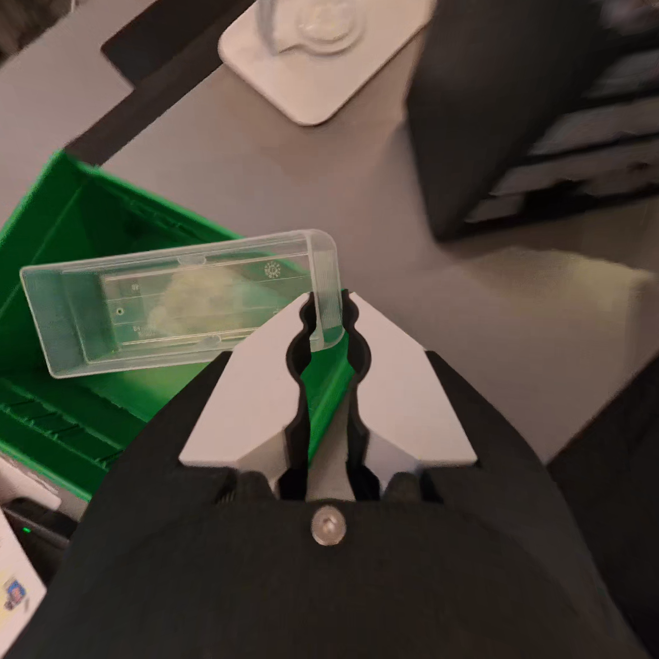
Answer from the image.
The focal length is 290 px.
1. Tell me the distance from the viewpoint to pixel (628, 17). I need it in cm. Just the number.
10.5
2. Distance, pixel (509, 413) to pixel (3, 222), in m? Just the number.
0.598
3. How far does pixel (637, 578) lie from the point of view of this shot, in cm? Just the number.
28.5
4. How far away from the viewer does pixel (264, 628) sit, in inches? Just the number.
1.6
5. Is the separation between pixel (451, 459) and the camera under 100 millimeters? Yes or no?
yes
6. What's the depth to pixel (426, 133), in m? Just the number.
0.272
